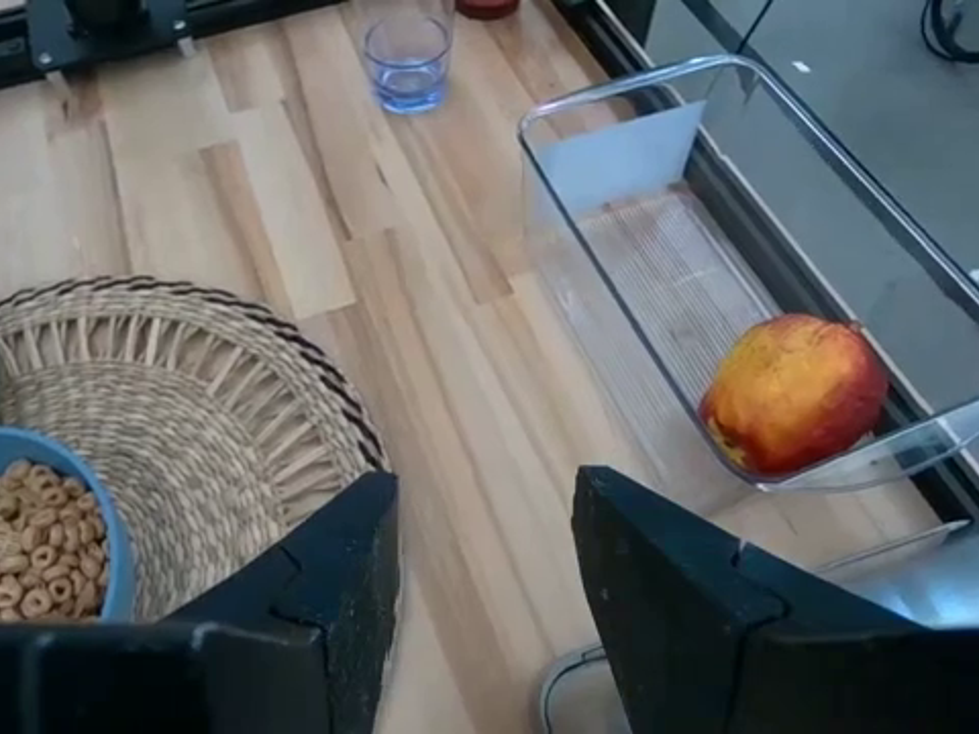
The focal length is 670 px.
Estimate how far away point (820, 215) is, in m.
0.389
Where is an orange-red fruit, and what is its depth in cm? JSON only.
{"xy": [796, 392], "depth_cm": 31.8}
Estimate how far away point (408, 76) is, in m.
0.483
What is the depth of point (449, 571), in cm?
34.8
